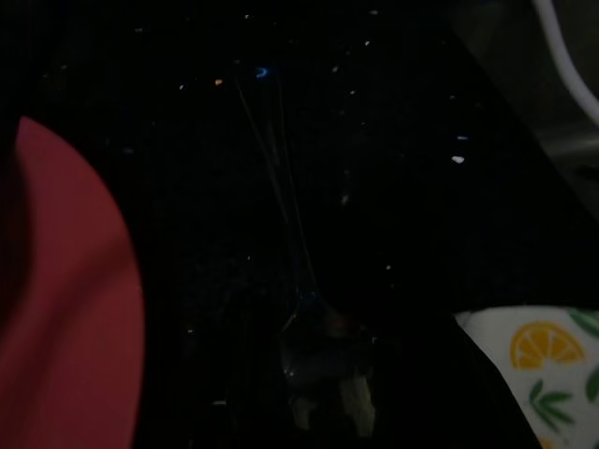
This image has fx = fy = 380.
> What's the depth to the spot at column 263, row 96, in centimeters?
Approx. 15 cm.
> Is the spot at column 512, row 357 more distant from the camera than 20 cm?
No.
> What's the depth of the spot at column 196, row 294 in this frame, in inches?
Approx. 5 in.
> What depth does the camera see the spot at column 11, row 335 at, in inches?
Approx. 4 in.
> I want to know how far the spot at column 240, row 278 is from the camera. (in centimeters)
Approx. 13 cm.
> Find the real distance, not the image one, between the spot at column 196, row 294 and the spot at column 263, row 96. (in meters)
Approx. 0.08 m.
